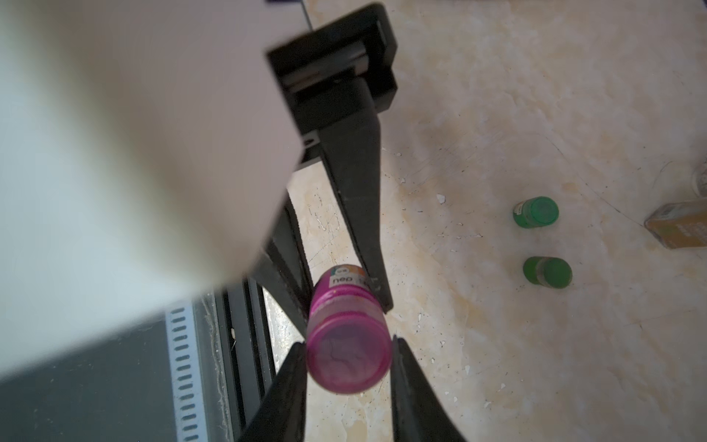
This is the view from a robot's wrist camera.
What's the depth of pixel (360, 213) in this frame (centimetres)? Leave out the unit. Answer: 8.8
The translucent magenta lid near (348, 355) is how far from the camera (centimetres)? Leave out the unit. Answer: 9.1
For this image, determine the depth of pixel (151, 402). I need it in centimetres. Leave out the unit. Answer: 31.3
